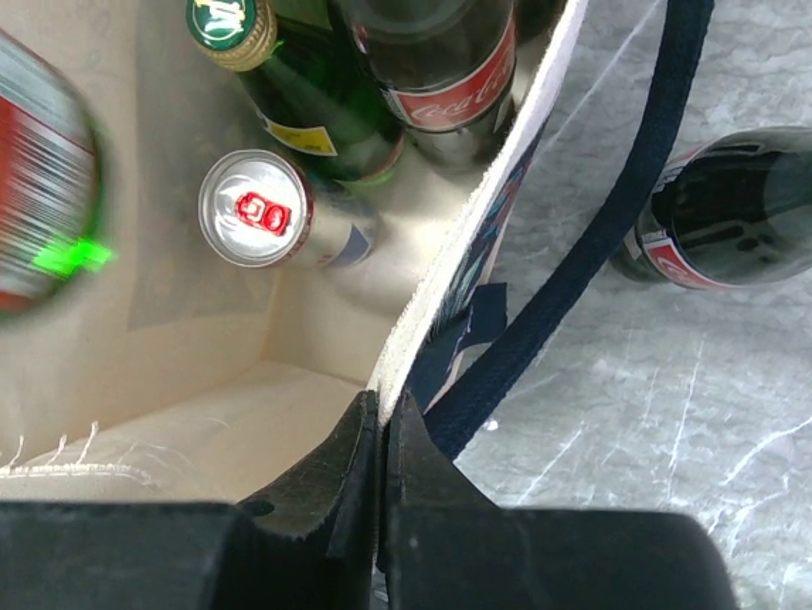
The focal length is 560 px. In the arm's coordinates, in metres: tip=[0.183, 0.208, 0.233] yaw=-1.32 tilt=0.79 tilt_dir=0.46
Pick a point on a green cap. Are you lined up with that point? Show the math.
Green cap: at (233, 29)
Where the gripper would land, going straight down: (470, 330)
Offset right in the picture ≈ -0.061 m
Offset up in the picture ≈ 0.117 m
Picture right, in the arm's axes = (cos(yaw), sin(yaw)) = (cos(-1.32), sin(-1.32)) = (0.248, -0.969)
Picture up, in the arm's axes = (-sin(yaw), cos(yaw)) = (0.969, 0.248)
Move = offset right * picture right + offset up * picture up = -0.061 * (0.248, -0.969) + 0.117 * (0.969, 0.248) = (0.098, 0.088) m
Goal = tip + move = (0.183, 0.208) + (0.098, 0.088) = (0.281, 0.296) m
Length of the move = sqrt(0.098^2 + 0.088^2) = 0.132 m
Lined up (within 0.02 m)? 0.132 >= 0.02, so no
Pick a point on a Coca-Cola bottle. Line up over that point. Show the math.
Coca-Cola bottle: at (441, 56)
Where the gripper would land, going straight down: (470, 330)
Offset right in the picture ≈ 0.009 m, after correcting for the viewing angle (in raw pixels, the point is left of the landing spot)
Offset up in the picture ≈ 0.103 m
Picture right, in the arm's axes = (cos(yaw), sin(yaw)) = (cos(-1.32), sin(-1.32)) = (0.248, -0.969)
Picture up, in the arm's axes = (-sin(yaw), cos(yaw)) = (0.969, 0.248)
Move = offset right * picture right + offset up * picture up = 0.009 * (0.248, -0.969) + 0.103 * (0.969, 0.248) = (0.102, 0.017) m
Goal = tip + move = (0.183, 0.208) + (0.102, 0.017) = (0.285, 0.225) m
Length of the move = sqrt(0.102^2 + 0.017^2) = 0.103 m
Lined up before moving (within 0.02 m)? 0.103 >= 0.02, so no
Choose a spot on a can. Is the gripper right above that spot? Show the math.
Can: at (271, 213)
Where the gripper would land, going straight down: (470, 330)
Offset right in the picture ≈ -0.075 m
Offset up in the picture ≈ 0.063 m
Picture right, in the arm's axes = (cos(yaw), sin(yaw)) = (cos(-1.32), sin(-1.32)) = (0.248, -0.969)
Picture up, in the arm's axes = (-sin(yaw), cos(yaw)) = (0.969, 0.248)
Move = offset right * picture right + offset up * picture up = -0.075 * (0.248, -0.969) + 0.063 * (0.969, 0.248) = (0.042, 0.088) m
Goal = tip + move = (0.183, 0.208) + (0.042, 0.088) = (0.225, 0.296) m
Length of the move = sqrt(0.042^2 + 0.088^2) = 0.098 m
Lined up (within 0.02 m)? 0.098 >= 0.02, so no
